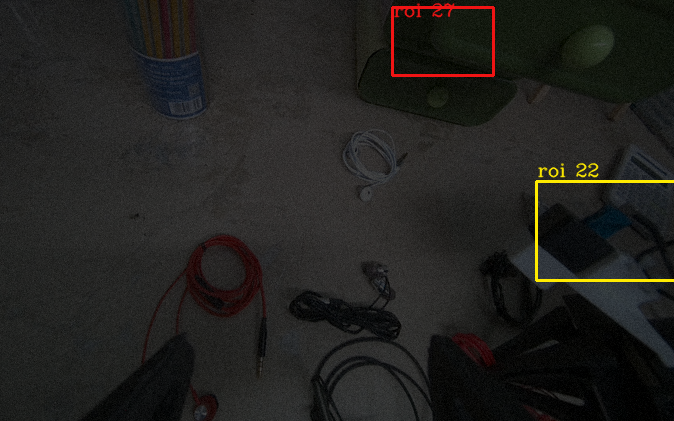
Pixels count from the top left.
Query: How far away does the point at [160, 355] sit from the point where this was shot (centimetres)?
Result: 7.6cm
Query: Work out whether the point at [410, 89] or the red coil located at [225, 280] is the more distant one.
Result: the point at [410, 89]
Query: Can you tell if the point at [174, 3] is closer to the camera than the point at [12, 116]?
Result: yes
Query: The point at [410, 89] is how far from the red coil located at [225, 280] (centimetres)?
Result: 30.1cm
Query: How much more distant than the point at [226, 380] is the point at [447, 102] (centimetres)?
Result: 16.6cm
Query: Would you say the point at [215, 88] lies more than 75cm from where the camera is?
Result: no
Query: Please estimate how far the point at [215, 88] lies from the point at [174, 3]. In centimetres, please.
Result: 12.0cm
